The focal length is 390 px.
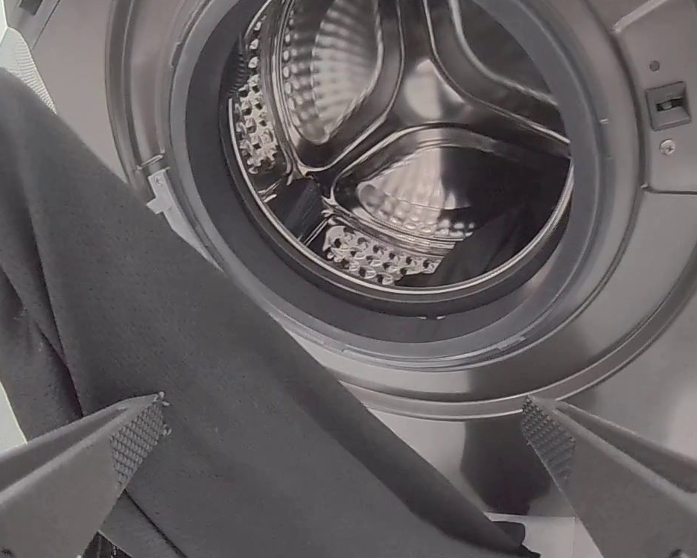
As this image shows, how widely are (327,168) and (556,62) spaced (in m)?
0.462

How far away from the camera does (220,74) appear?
27.4cm

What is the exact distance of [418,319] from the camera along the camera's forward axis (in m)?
0.357

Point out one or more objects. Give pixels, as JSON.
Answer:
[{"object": "garment", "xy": [243, 380]}]

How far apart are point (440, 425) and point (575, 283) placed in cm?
21.0

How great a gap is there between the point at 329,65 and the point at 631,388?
1.661 feet

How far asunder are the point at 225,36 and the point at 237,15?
2.6 centimetres

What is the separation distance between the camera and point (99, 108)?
296 millimetres

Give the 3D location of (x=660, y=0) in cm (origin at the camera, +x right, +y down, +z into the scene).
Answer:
(14.6, -11.8, 11.7)

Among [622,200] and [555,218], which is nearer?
[622,200]

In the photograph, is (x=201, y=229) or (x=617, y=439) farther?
(x=201, y=229)

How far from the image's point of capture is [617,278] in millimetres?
216

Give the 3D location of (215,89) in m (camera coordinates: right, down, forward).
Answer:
(-0.110, -0.153, 0.281)

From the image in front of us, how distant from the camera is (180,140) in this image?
0.913ft

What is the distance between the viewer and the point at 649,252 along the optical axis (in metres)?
0.197

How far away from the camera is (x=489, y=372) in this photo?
31.1 centimetres

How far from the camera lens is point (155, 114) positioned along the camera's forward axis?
0.919 feet

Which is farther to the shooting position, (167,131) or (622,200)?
(167,131)
